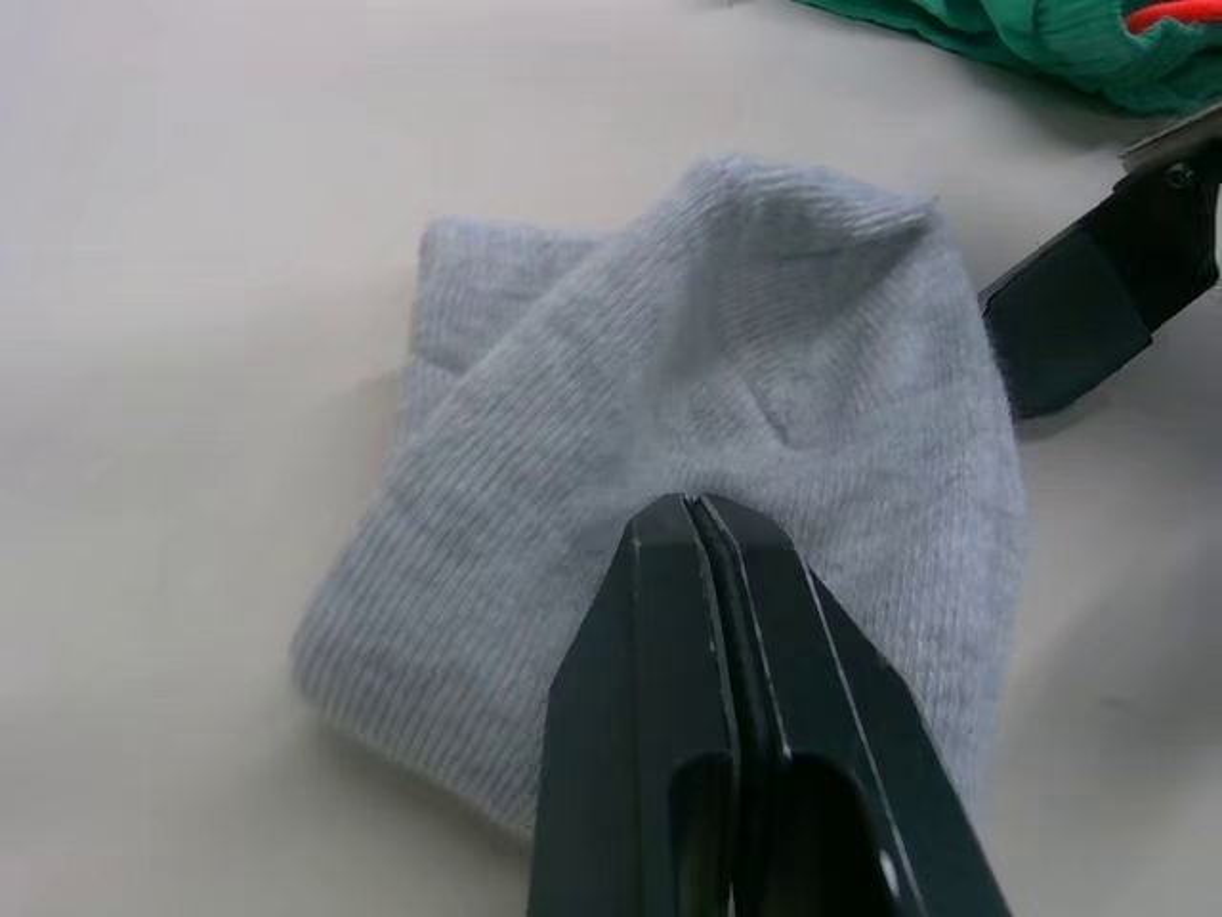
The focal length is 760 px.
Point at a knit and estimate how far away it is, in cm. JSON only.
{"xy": [770, 348], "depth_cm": 11.5}
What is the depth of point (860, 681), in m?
0.063
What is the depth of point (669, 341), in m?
0.104
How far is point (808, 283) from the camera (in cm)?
11.4
